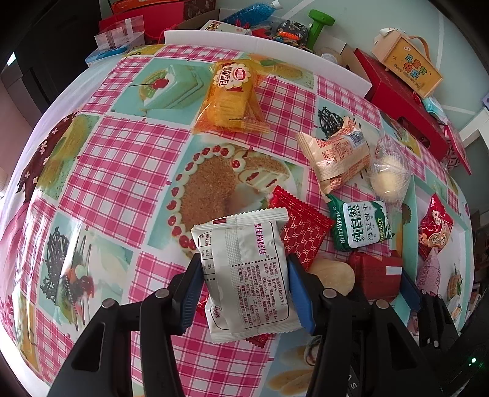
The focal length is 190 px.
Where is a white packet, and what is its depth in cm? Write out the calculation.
Location: (241, 250)
Opposite edges: (205, 282), (287, 268)
Size in pixels = √((287 − 205)² + (282 − 268)²) = 83 px
True size ≈ 4.8 cm
Distance from the camera = focal length × true size / size in pixels = 190 × 4.8 / 83 = 11.0 cm
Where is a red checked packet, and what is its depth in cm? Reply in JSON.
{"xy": [303, 234], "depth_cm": 14.3}
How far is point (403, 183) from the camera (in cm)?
15.2
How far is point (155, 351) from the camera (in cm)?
4.3
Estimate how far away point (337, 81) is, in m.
0.245
